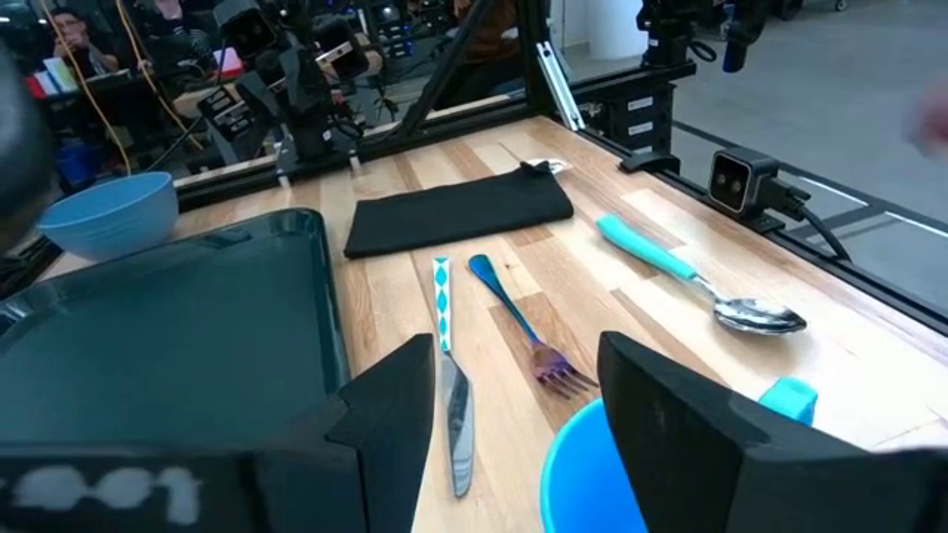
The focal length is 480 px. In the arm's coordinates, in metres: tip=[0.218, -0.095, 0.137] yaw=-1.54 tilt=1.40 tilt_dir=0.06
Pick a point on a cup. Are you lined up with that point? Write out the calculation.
Cup: pixel (593, 474)
Where the gripper would land if it went straight down: (545, 519)
Gap right in the picture ~ 0.019 m
Gap up in the picture ~ 0.027 m
Picture right, in the arm's axes = (cos(yaw), sin(yaw)) = (cos(-1.54), sin(-1.54)) = (0.031, -1.000)
Picture up, in the arm's axes = (-sin(yaw), cos(yaw)) = (1.000, 0.031)
Move = gap right * picture right + gap up * picture up = 0.019 * (0.031, -1.000) + 0.027 * (1.000, 0.031) = (0.028, -0.018) m
Target = tip + move = (0.218, -0.095) + (0.028, -0.018) = (0.246, -0.113) m
Distance to move = sqrt(0.028**2 + (-0.018)**2) = 0.033 m
Lined up (within 0.02 m)? 0.033 >= 0.02, so no
